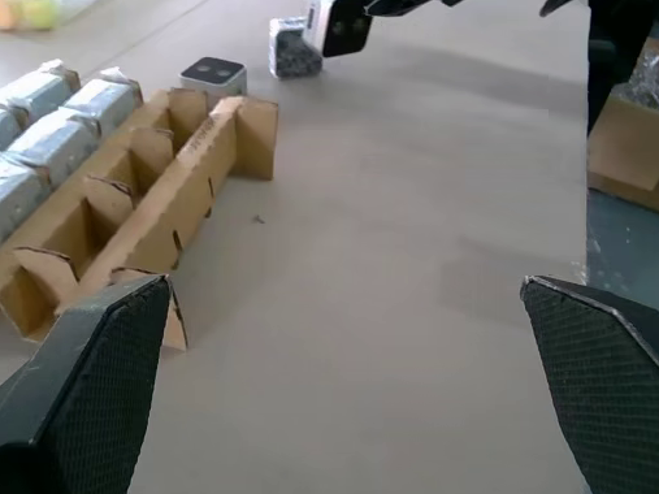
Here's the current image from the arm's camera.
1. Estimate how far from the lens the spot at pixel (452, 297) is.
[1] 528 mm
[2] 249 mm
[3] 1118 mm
[2] 249 mm
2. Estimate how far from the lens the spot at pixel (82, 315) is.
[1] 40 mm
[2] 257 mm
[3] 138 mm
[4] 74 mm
[4] 74 mm
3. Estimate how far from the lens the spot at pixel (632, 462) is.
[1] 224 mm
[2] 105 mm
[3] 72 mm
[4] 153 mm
[3] 72 mm
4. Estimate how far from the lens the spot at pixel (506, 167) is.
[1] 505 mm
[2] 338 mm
[2] 338 mm
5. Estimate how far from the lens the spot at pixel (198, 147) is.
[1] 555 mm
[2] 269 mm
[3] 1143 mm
[2] 269 mm
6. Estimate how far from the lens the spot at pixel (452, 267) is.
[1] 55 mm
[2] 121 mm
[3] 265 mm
[3] 265 mm
